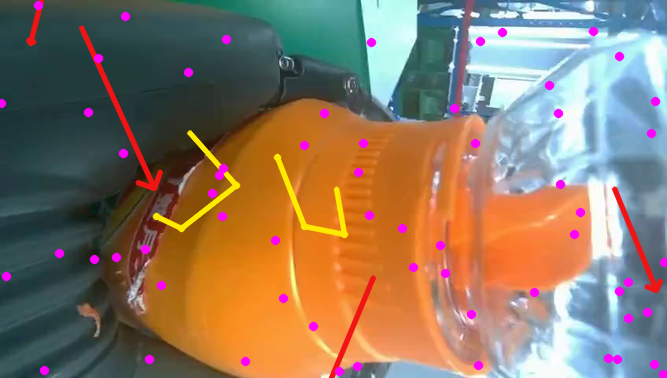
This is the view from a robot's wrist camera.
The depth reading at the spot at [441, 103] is 3.20 m.
